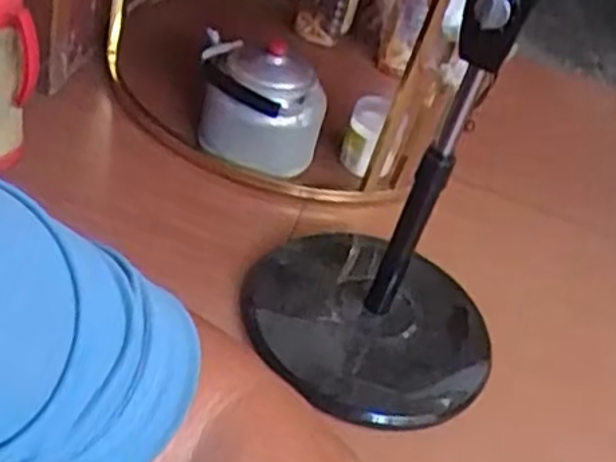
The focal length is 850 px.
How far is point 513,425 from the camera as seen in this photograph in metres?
1.292

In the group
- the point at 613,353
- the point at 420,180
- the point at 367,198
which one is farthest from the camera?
the point at 367,198

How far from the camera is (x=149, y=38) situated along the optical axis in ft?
4.529

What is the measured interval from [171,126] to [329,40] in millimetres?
425

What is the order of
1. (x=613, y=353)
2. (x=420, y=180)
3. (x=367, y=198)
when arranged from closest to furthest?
(x=420, y=180)
(x=613, y=353)
(x=367, y=198)

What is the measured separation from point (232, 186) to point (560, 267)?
20.81 inches

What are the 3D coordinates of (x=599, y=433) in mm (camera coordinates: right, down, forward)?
(423, 294, 1258)

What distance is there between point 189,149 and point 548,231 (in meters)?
0.595

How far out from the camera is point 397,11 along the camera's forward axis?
1.602 meters

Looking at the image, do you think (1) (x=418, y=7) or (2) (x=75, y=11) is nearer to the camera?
(2) (x=75, y=11)

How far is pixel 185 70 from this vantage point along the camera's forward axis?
134.4 centimetres

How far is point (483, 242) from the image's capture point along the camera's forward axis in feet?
4.527

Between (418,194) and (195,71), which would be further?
(195,71)

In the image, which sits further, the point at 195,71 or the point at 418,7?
the point at 418,7

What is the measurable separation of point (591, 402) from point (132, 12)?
94.3 cm

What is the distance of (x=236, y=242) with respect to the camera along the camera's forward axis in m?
1.395

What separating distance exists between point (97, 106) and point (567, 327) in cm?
84.7

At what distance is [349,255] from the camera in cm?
133.9

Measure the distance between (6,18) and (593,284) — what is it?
926 millimetres

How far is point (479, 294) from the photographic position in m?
1.383

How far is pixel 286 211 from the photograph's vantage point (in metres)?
1.366

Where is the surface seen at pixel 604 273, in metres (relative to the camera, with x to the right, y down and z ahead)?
(0.447, 0.064, 1.304)

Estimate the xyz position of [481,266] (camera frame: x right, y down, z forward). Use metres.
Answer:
(0.278, 0.057, 1.383)
